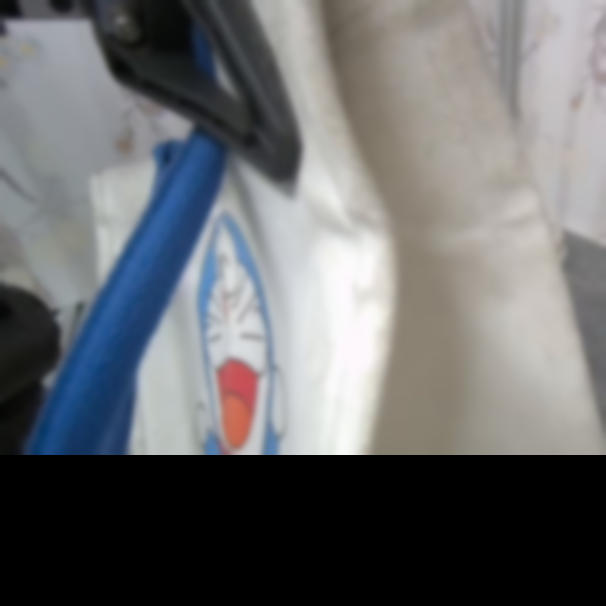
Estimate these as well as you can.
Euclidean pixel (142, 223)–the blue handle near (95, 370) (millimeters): 38
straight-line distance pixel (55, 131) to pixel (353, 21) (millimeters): 667
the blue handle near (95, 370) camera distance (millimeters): 125
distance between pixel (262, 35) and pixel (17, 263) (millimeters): 718
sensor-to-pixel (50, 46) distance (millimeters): 658
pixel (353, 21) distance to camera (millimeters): 100
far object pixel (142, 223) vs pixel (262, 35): pixel (142, 223)
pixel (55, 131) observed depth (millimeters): 684
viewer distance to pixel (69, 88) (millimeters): 674
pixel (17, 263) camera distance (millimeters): 722
